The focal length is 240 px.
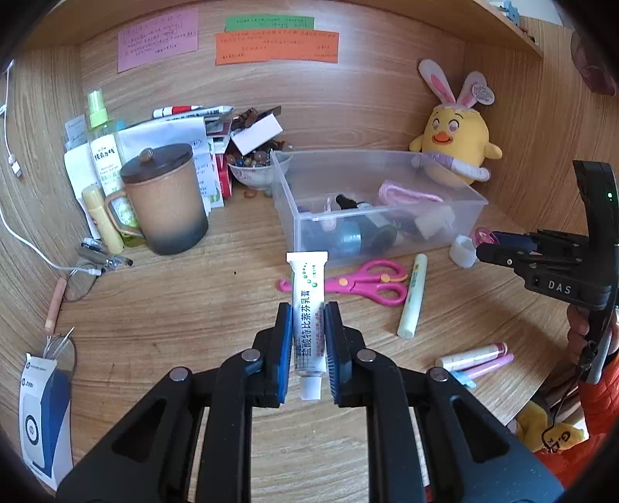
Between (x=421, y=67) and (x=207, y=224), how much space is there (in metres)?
0.502

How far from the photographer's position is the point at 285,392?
0.067 metres

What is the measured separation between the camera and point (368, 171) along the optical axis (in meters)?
0.354

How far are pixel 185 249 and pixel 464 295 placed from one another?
33.3 centimetres

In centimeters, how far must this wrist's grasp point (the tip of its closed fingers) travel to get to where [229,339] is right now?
9.9

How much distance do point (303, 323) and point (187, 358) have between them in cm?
13.1

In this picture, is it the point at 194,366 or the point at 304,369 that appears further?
the point at 194,366

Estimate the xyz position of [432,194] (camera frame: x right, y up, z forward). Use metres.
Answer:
(0.205, 0.092, 0.350)

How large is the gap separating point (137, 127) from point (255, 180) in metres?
0.193

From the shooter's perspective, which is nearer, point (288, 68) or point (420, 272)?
point (420, 272)

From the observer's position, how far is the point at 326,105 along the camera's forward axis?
0.381m

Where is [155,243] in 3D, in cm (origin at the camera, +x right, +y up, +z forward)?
(-18.2, 0.8, 23.9)

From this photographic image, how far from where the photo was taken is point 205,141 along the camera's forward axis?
0.259 metres

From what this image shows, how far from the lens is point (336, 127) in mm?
415

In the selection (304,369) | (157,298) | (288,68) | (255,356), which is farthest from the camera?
(288,68)

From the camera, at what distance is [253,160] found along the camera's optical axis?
332 mm

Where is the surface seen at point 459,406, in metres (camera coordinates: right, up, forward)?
(0.044, -0.046, 0.048)

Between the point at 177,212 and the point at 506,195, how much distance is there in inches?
22.68

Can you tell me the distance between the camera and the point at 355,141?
44.4cm

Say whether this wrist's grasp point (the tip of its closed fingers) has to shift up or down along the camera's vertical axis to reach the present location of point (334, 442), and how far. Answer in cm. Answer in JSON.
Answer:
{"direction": "down", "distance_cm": 10.1}

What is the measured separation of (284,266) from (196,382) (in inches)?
7.56

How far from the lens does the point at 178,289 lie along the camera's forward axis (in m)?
0.223

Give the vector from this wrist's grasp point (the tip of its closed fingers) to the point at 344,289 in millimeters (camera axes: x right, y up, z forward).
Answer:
(34, -3, 94)

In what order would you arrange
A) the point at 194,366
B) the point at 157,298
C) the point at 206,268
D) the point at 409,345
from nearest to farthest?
the point at 194,366 → the point at 409,345 → the point at 157,298 → the point at 206,268

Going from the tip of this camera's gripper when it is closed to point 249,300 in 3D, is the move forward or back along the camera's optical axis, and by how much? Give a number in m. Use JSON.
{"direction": "forward", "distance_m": 0.090}

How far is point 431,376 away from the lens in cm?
6.1
